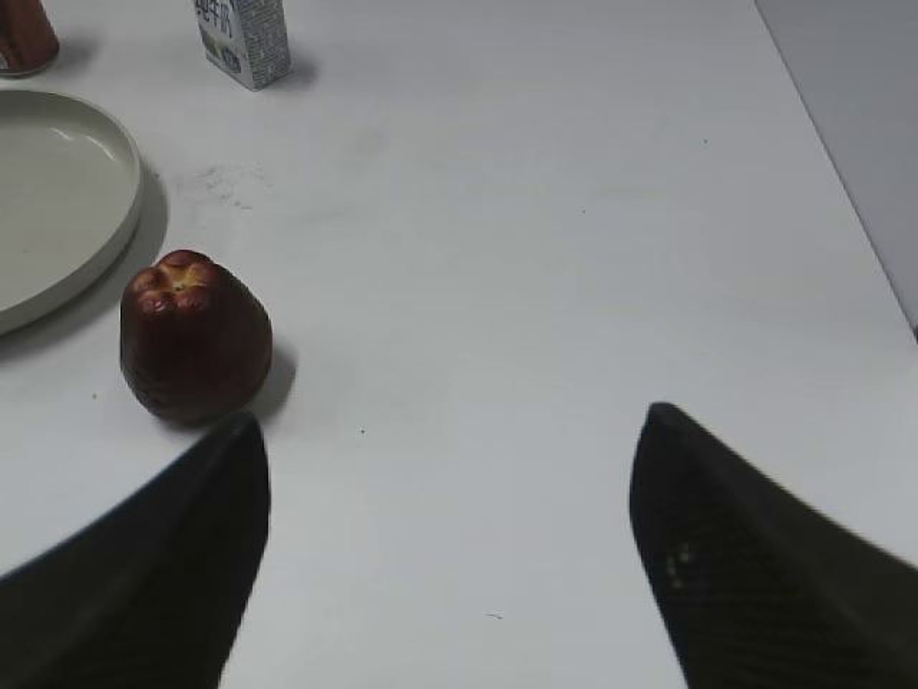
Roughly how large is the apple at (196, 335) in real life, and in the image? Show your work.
Real size ≈ 8.6 cm
Edges: (196, 251), (196, 425)
Size in the image = 425 − 251 = 174 px
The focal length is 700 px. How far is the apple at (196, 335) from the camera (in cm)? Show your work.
Depth = focal length × real size / size in the image = 700 × 8.6 / 174 = 34.6 cm
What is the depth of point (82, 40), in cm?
57.7
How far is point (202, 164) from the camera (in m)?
0.48
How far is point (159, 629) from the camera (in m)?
0.08
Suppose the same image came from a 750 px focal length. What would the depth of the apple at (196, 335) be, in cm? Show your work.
Depth = focal length × real size / size in the image = 750 × 8.6 / 174 = 37.1 cm
